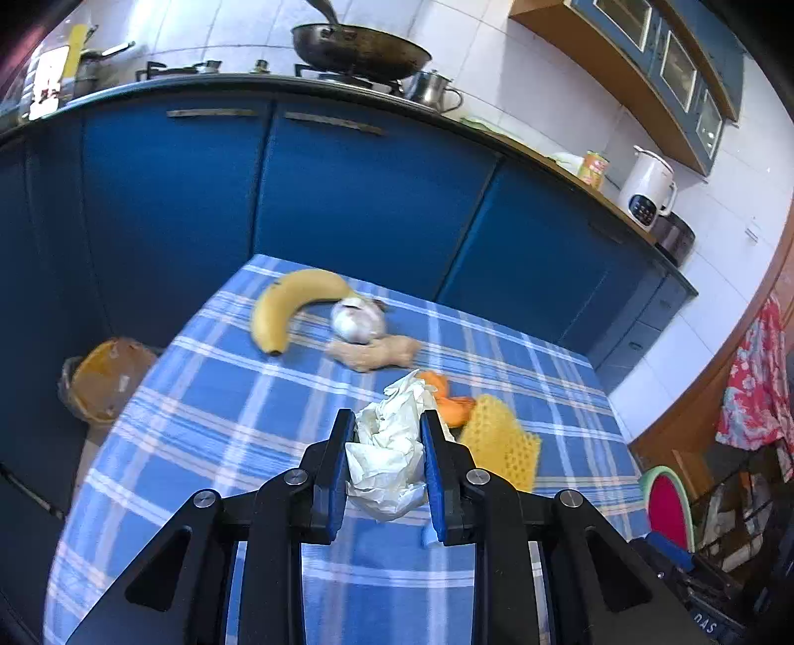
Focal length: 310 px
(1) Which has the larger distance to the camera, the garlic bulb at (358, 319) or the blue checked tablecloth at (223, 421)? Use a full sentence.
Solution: Of the garlic bulb at (358, 319) and the blue checked tablecloth at (223, 421), the one sitting further away is the garlic bulb.
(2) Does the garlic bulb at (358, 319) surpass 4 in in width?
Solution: no
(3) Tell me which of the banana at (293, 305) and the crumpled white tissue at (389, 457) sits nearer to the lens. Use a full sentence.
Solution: Between the crumpled white tissue at (389, 457) and the banana at (293, 305), the nearer to the camera turns out to be the crumpled white tissue.
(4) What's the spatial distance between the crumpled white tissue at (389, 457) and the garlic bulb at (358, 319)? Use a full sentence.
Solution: The distance from the crumpled white tissue at (389, 457) to the garlic bulb at (358, 319) is 8.3 in.
